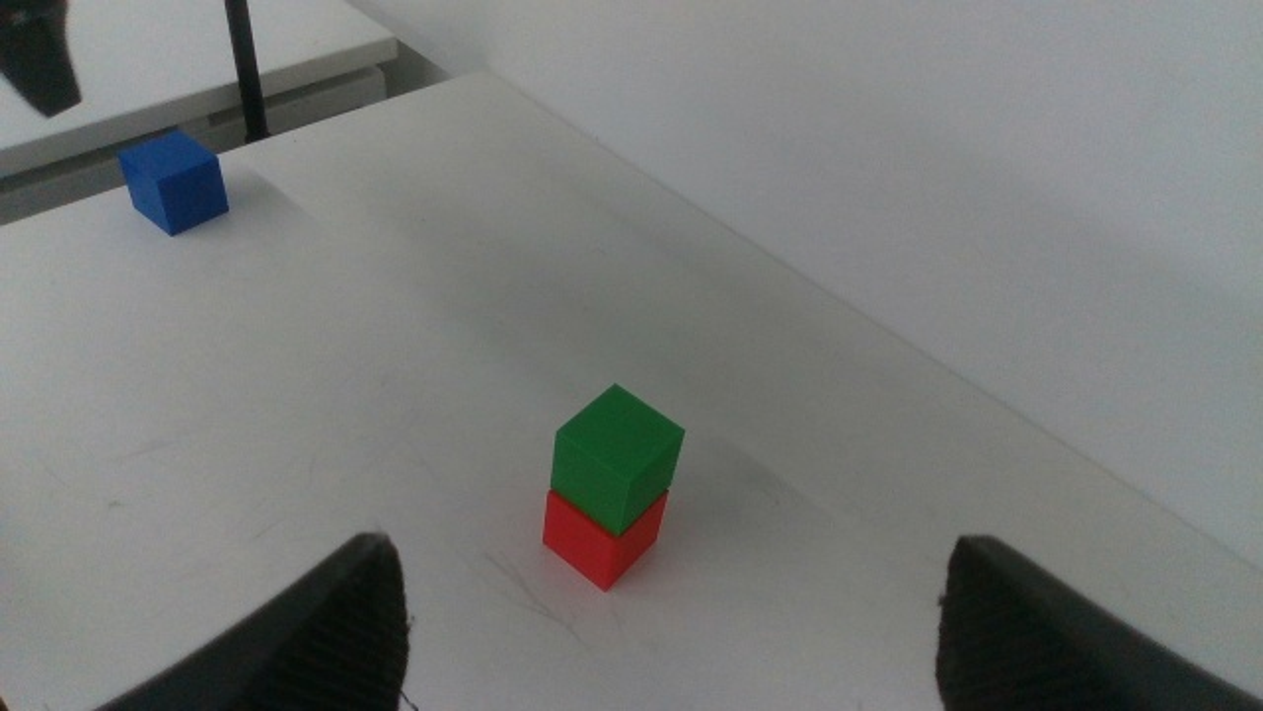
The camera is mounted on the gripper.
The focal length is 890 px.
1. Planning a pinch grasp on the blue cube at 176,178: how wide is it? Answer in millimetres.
77 millimetres
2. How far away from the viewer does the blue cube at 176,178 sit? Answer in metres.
0.677 metres
